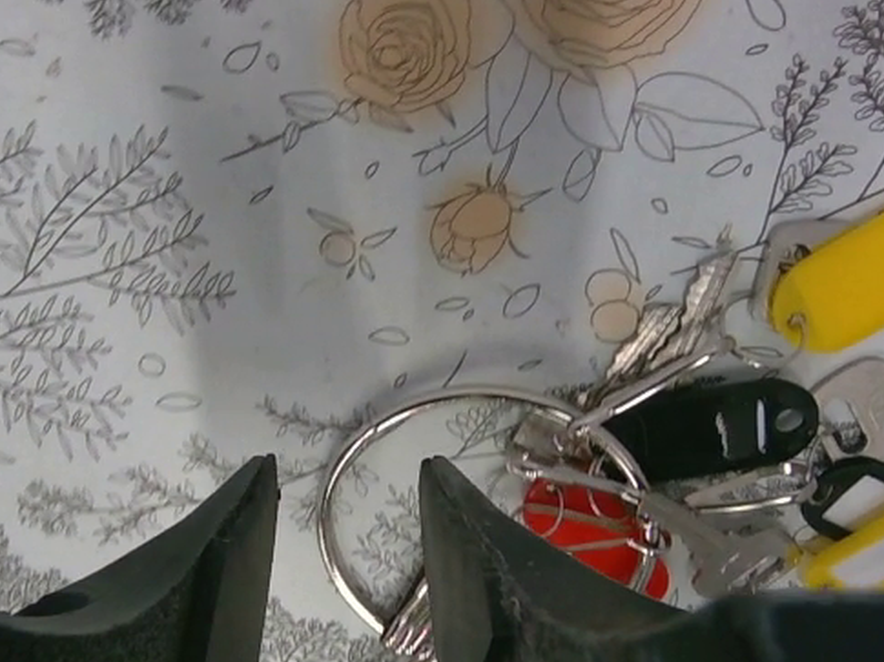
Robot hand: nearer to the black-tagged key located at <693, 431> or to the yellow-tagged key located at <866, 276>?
That would be the black-tagged key.
